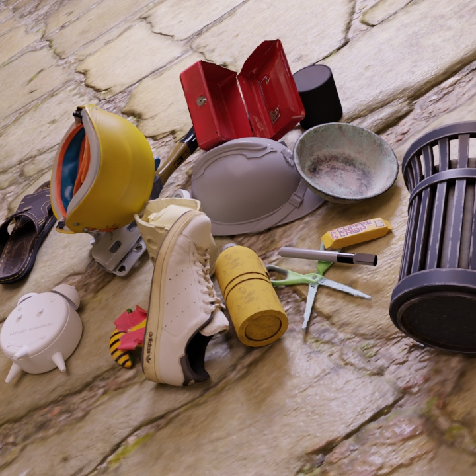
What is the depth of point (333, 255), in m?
0.838
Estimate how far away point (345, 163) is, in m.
0.905
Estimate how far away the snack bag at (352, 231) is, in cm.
85.6
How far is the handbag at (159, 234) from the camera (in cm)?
93.7
